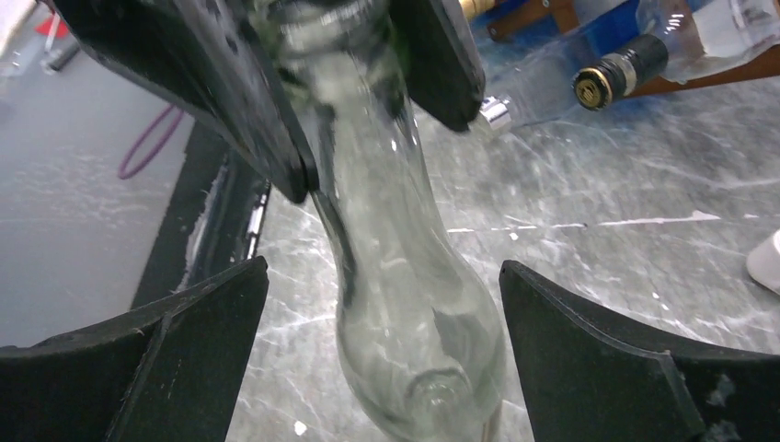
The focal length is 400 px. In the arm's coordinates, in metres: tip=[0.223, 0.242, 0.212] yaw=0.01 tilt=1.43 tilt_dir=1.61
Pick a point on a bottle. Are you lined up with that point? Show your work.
Bottle: at (705, 36)
Going straight down, the gripper lands at: (381, 269)
Error right in the picture ≈ 0.212 m
Error up in the picture ≈ 0.192 m
Picture right, in the arm's axes = (cos(yaw), sin(yaw)) = (cos(0.01), sin(0.01)) = (1.000, 0.010)
Picture up, in the arm's axes = (-sin(yaw), cos(yaw)) = (-0.010, 1.000)
Move = error right * picture right + error up * picture up = 0.212 * (1.000, 0.010) + 0.192 * (-0.010, 1.000) = (0.210, 0.194) m
New position = tip + move = (0.223, 0.242) + (0.210, 0.194) = (0.433, 0.436) m
Length of the move = sqrt(0.210^2 + 0.194^2) = 0.286 m
Lined up (within 0.02 m)? 0.286 >= 0.02, so no
